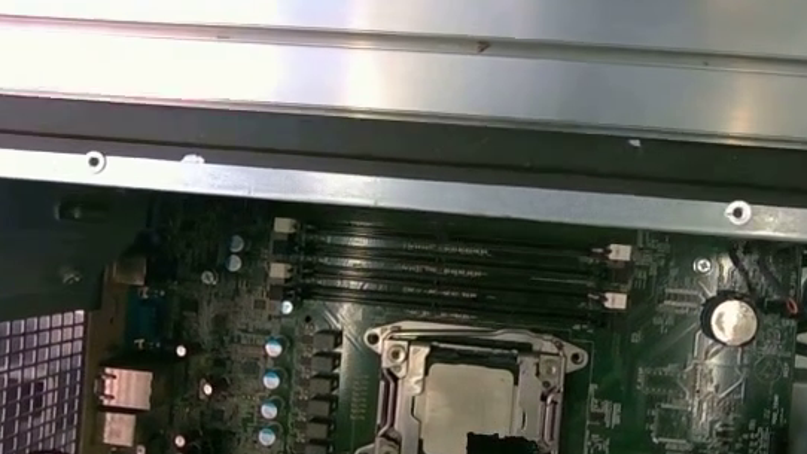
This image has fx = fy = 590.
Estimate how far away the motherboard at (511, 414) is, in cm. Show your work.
Real span ≈ 30.6 cm
Endpoints: (103, 385), (786, 434)
Span in pixels = √((786 − 103)² + (434 − 385)²) = 685 px
Depth = focal length × real span ÷ span in pixels = 590 × 30.6 ÷ 685 = 26.4 cm
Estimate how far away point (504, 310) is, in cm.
27.2
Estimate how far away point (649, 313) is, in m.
0.269
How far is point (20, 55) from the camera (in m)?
0.308
